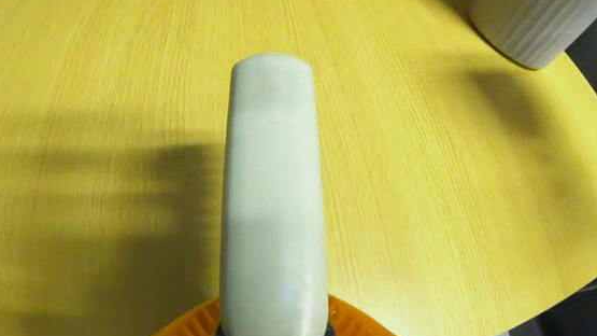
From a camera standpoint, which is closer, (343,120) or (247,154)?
(247,154)

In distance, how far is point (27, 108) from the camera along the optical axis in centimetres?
22.7

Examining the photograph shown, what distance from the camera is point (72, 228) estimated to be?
19.6 centimetres

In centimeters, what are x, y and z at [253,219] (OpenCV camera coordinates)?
(-1.4, 1.9, 10.7)

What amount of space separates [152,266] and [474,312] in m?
0.251

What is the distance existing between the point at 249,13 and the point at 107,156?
0.809 ft

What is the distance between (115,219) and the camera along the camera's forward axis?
0.210m

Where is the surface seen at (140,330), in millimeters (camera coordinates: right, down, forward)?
(-96, 118, 178)

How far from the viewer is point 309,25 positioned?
36.6 cm

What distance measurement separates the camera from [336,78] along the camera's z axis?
1.080 ft

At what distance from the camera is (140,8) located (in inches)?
12.65

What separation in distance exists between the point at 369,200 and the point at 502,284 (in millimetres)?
157

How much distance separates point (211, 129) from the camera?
0.871 ft

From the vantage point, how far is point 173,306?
192 mm

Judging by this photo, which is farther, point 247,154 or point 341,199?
point 341,199

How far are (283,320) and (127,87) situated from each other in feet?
0.845

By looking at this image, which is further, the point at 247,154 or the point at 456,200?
the point at 456,200

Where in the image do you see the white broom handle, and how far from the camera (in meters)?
(271, 201), 0.110 meters
